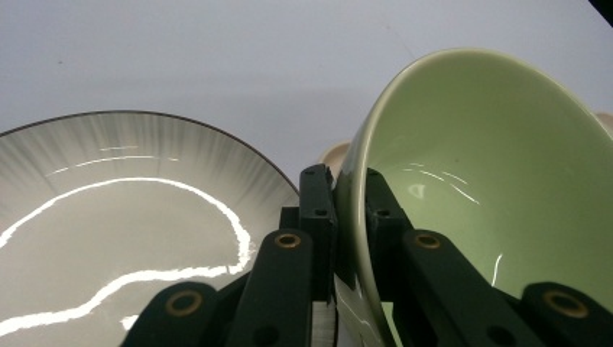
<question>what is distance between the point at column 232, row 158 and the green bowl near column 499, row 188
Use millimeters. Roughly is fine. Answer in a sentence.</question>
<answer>The point at column 232, row 158 and the green bowl near column 499, row 188 are 128 mm apart.</answer>
